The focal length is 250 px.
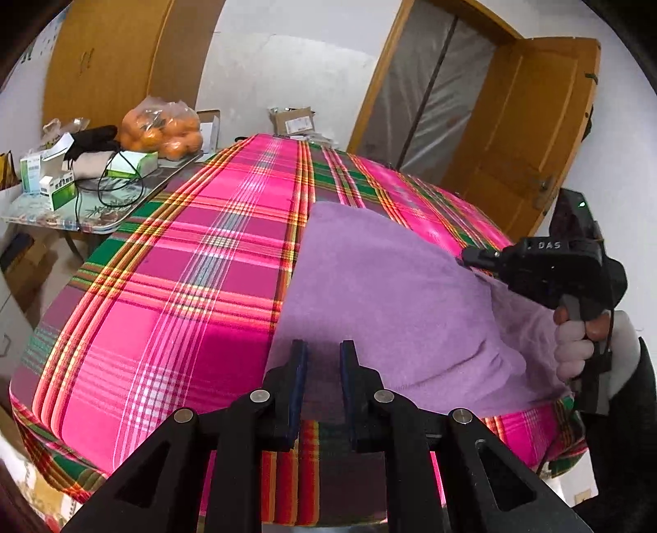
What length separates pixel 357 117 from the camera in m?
1.22

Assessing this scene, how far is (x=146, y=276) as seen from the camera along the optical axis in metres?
0.15

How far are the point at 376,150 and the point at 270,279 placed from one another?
173.8cm

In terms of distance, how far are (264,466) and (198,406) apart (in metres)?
0.04

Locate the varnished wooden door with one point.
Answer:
[529,123]

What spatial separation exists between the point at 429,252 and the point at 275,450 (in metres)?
0.23

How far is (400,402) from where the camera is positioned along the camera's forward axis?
0.07 meters

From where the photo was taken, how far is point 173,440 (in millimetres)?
51

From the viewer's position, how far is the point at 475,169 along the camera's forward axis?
131.7 cm

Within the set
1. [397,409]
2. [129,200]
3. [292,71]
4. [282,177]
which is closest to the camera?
[397,409]

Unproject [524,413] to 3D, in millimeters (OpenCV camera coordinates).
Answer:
(169, 113, 144)

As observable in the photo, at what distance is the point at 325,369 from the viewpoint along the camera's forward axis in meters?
0.13

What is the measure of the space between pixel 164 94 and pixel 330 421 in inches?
50.30

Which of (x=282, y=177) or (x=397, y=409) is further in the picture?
(x=282, y=177)

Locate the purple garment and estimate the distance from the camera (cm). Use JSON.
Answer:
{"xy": [381, 295], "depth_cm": 18.4}

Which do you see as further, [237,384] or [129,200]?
[129,200]

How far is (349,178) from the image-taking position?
1.464 ft

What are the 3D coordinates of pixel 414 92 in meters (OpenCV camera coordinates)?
(0.609, -1.302, 1.307)

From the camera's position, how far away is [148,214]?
20.3 centimetres
